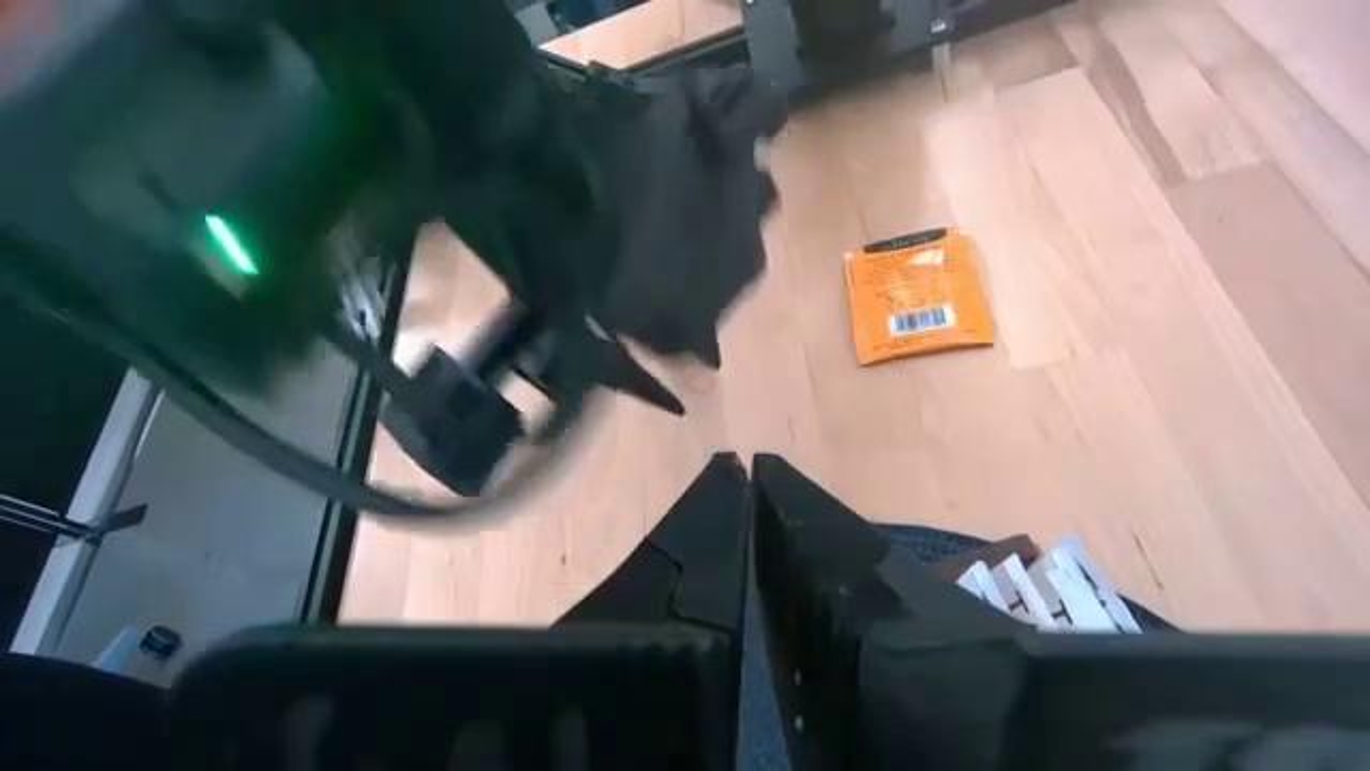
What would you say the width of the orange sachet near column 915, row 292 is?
6.5 centimeters
